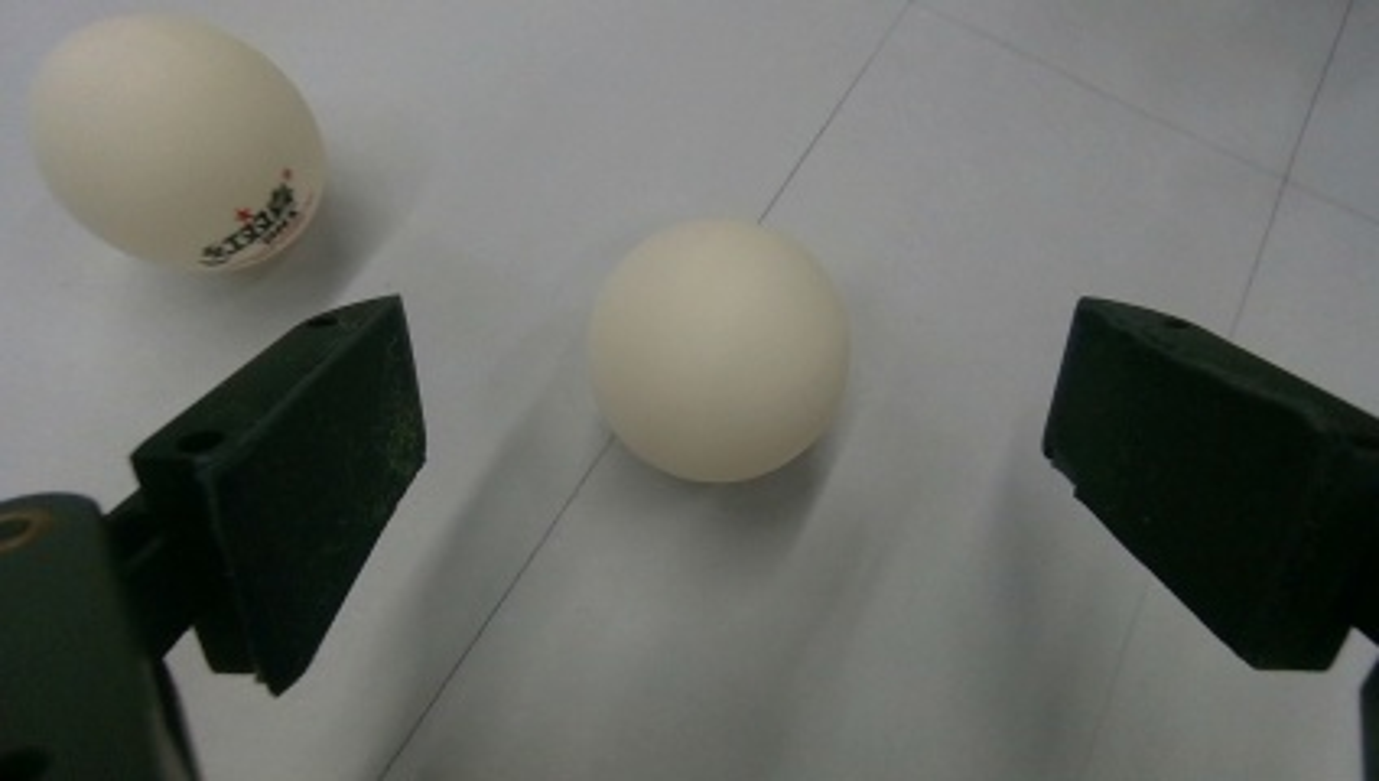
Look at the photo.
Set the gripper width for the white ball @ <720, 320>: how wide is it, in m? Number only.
0.037

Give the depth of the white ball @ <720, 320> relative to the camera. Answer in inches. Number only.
3.6

